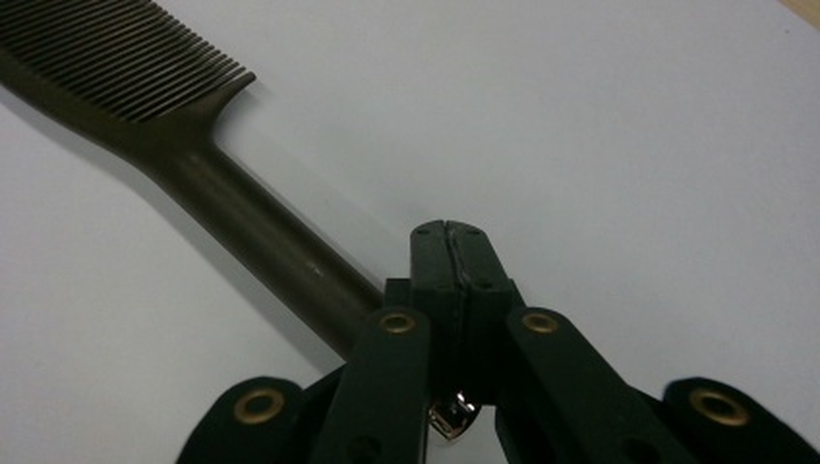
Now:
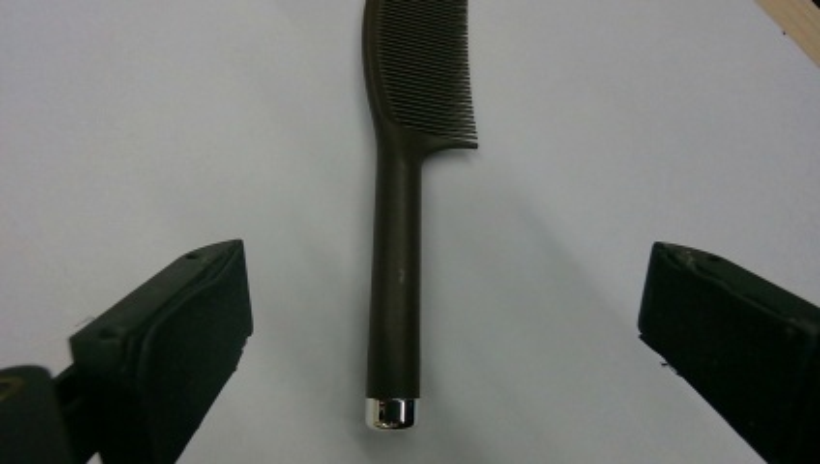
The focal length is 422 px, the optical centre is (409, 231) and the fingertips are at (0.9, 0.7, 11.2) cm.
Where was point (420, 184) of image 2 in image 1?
[232, 161]
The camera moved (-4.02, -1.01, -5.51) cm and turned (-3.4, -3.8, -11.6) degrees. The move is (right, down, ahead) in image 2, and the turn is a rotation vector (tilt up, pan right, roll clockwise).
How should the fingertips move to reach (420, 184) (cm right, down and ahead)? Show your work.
Match in image 1: (232, 161)
Lens distortion: small
Without the rotation = (232, 161) rotated by (3.4, 3.8, 11.6) degrees = (282, 106)
Parallax in x = 282 - 420 = -138 px
Pixels from centre = 282 - 409 = -127 px
Depth = (focal length * move right - pixels from centre * move ahead) / parallax = (422 * (-4.02) - (-127) * (-5.51)) / (-138) = (-1696.44 - 699.77) / (-138) = -2396.21 / (-138) = 17.4 cm
Right of the camera = (x - centre x) * depth / focal length = (420 - 409) * 17.4 / 422 = 0.5 cm
Down from the camera = (y - centre y) * depth / focal length = (184 - 231) * 17.4 / 422 = -1.9 cm
Offset = (right, down, depth) - fingertips = (0.5, -1.9, 17.4) - (0.9, 0.7, 11.2) = (-0.4, -2.6, 6.2) cm
If I closed now, would that point be between the fingertips? no
